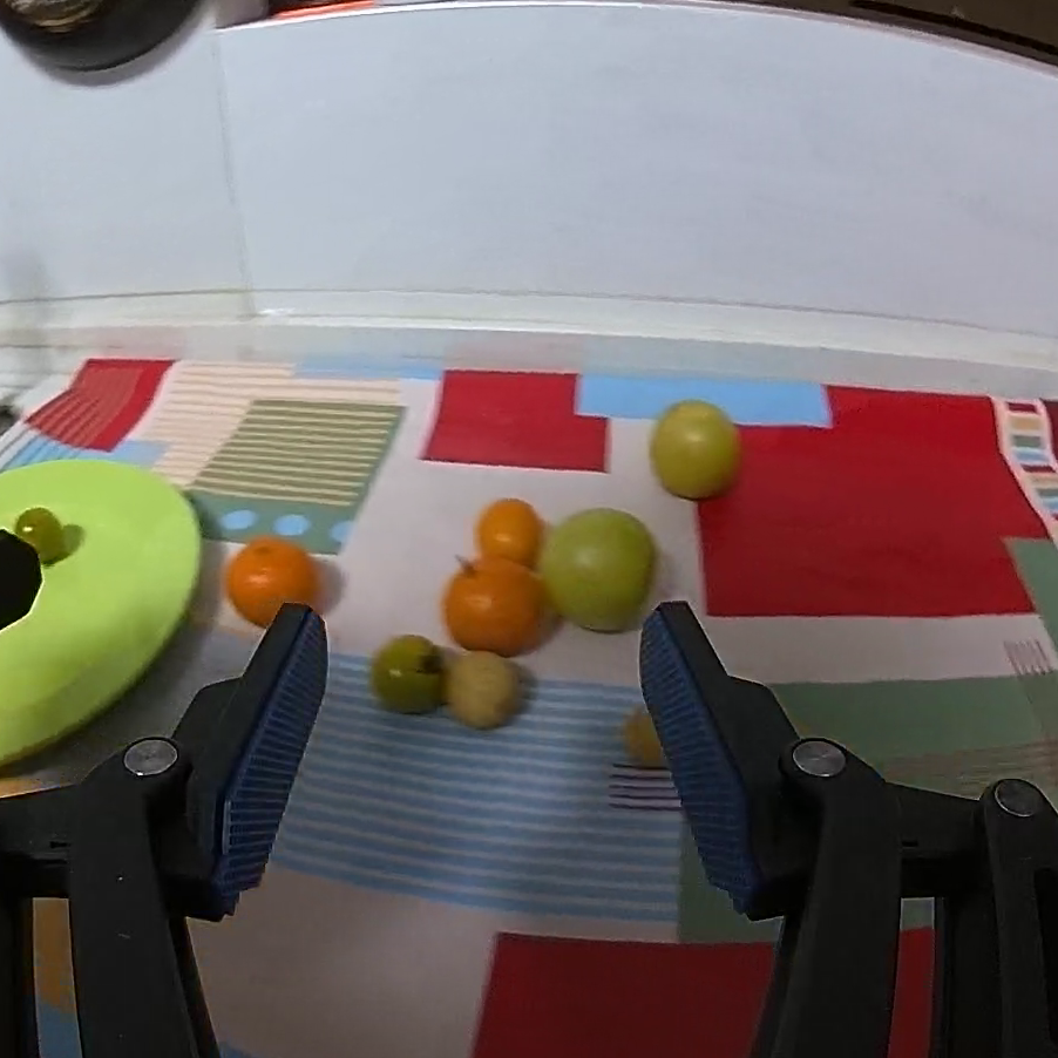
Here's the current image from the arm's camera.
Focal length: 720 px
(1) To land on the speckled yellow-brown round fruit @ (482,682), should the yellow speckled fruit @ (33,523) move up or down on screen?
Solution: down
(2) Which direction, right or left, would a robot push the yellow speckled fruit @ (33,523) to get it to the speckled yellow-brown round fruit @ (482,682)?
Solution: right
(3) Is the speckled yellow-brown round fruit @ (482,682) narrower than 2 in or not? True or false?
Solution: True.
